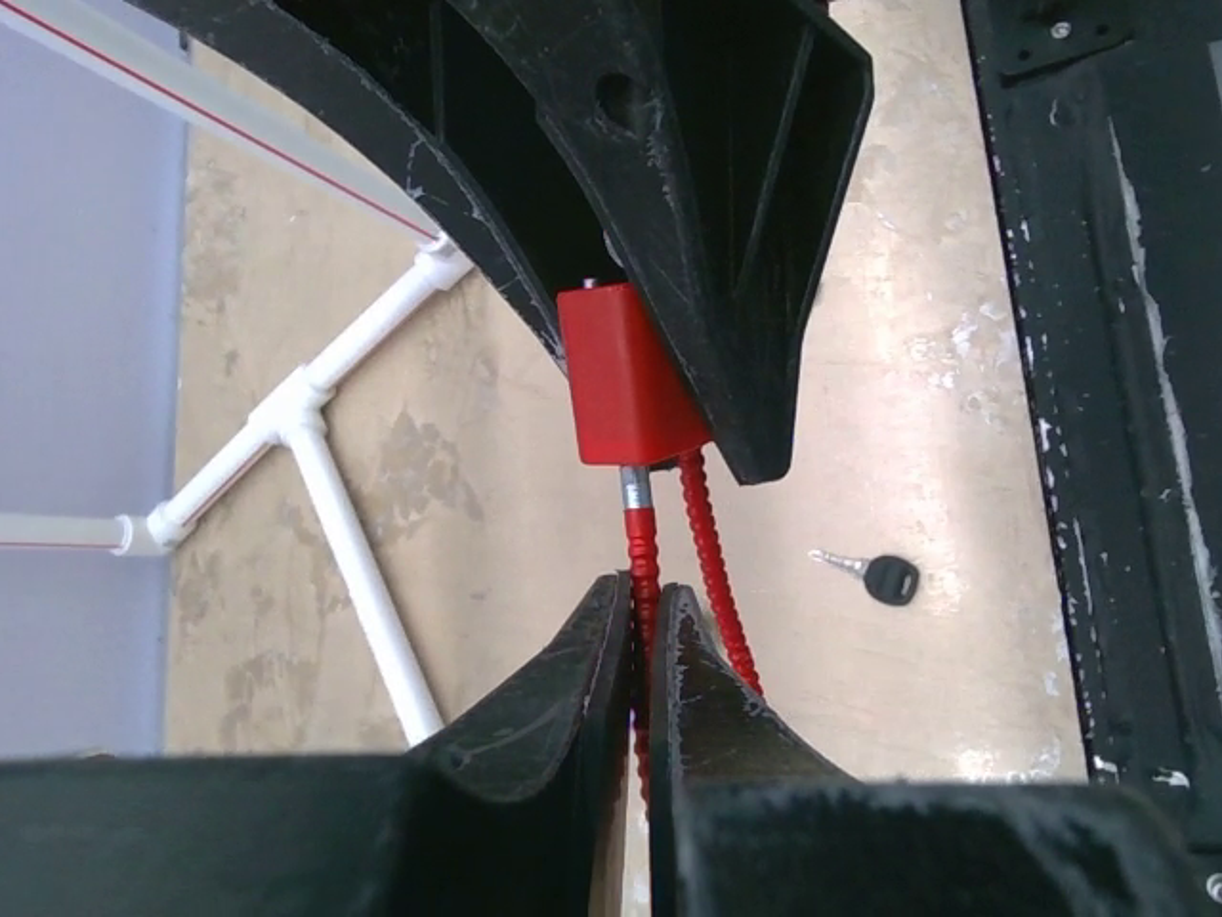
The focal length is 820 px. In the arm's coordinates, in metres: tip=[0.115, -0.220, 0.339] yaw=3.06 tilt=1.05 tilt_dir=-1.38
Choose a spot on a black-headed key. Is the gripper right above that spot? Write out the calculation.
Black-headed key: at (890, 577)
Where the gripper would land: (928, 595)
Error right in the image ≈ -0.020 m
Error up in the image ≈ 0.009 m
Image right, in the arm's axes = (cos(yaw), sin(yaw)) = (cos(3.06), sin(3.06)) = (-0.997, 0.082)
Image up, in the arm's axes = (-sin(yaw), cos(yaw)) = (-0.082, -0.997)
Move = error right * image right + error up * image up = -0.020 * (-0.997, 0.082) + 0.009 * (-0.082, -0.997) = (0.019, -0.011) m
Goal = tip + move = (0.115, -0.220) + (0.019, -0.011) = (0.134, -0.231) m
Distance to move = sqrt(0.019^2 + (-0.011)^2) = 0.022 m
Lined up (within 0.02 m)? 0.022 >= 0.02, so no
